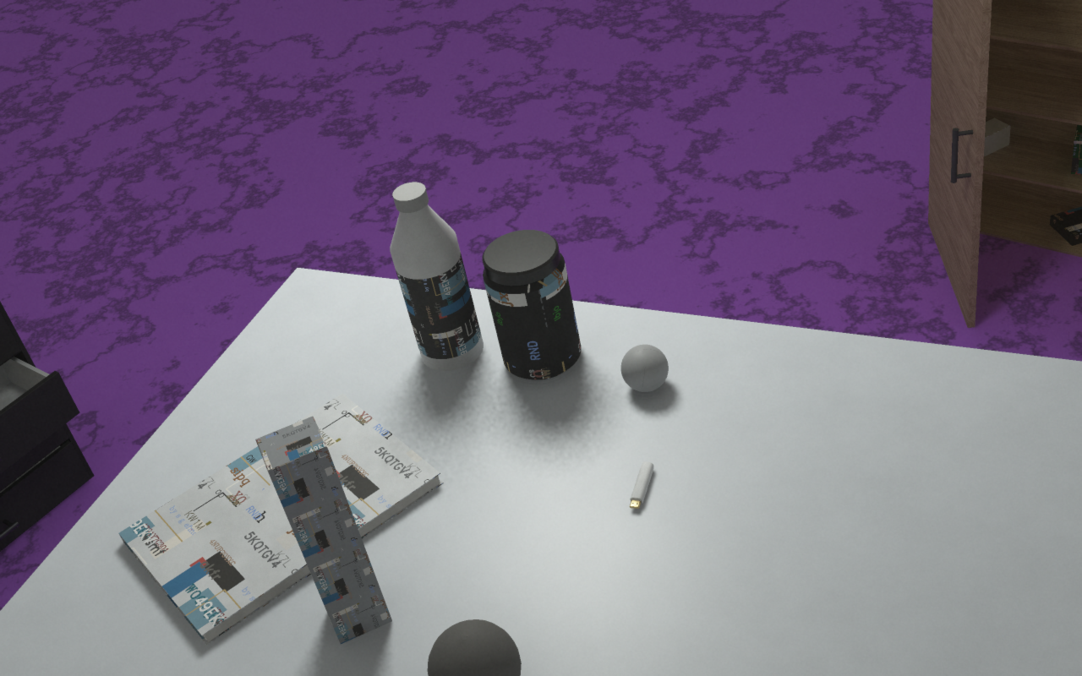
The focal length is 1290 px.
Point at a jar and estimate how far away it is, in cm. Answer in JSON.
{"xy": [531, 304], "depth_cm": 114.2}
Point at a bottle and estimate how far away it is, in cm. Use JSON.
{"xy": [434, 283], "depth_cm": 117.4}
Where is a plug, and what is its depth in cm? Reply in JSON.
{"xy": [642, 485], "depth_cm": 106.5}
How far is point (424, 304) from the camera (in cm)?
118.9
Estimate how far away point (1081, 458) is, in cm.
101.9
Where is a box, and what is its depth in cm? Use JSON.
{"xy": [325, 527], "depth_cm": 92.9}
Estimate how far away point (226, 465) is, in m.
1.185
